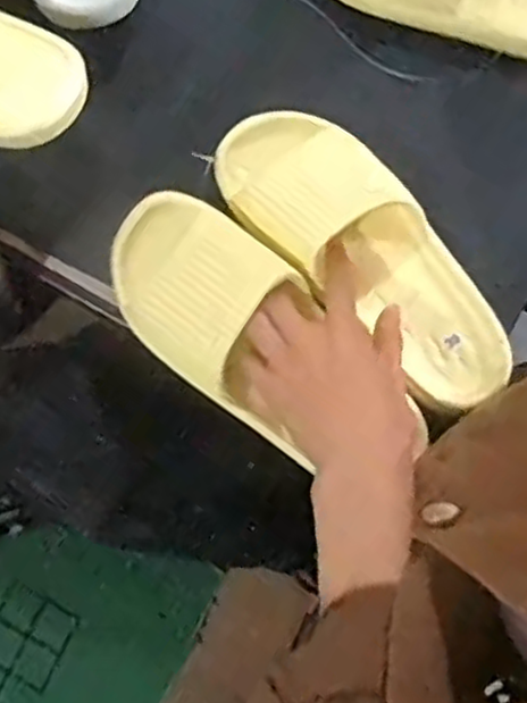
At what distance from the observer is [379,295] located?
56.1 centimetres

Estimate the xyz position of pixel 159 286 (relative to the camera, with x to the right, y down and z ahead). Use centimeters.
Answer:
(-7.4, -4.7, 55.2)

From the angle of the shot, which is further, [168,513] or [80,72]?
[168,513]

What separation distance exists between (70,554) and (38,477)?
2.57 inches

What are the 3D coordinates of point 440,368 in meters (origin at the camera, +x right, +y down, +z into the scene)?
(0.117, 0.007, 0.556)

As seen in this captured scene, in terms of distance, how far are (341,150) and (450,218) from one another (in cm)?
26.5

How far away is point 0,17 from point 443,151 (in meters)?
0.42

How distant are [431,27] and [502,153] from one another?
18.8 centimetres

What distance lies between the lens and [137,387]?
677mm

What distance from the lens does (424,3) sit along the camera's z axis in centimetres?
57.1

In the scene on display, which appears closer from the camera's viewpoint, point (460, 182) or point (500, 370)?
point (500, 370)

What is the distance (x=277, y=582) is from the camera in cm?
66.2

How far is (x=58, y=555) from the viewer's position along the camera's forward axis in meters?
0.65

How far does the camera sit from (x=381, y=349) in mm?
509

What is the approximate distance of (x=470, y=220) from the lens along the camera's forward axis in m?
0.77

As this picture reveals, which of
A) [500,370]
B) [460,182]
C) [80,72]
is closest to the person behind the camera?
[80,72]

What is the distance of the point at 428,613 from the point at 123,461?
358 mm

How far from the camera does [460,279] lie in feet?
1.81

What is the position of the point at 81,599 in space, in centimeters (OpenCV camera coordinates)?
(-14.6, 19.0, 65.6)

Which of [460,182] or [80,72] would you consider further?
[460,182]

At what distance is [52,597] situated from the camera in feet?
2.14

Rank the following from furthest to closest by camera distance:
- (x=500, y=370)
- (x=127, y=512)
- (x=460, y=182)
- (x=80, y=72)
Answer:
(x=460, y=182), (x=127, y=512), (x=500, y=370), (x=80, y=72)

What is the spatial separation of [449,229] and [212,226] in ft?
1.00
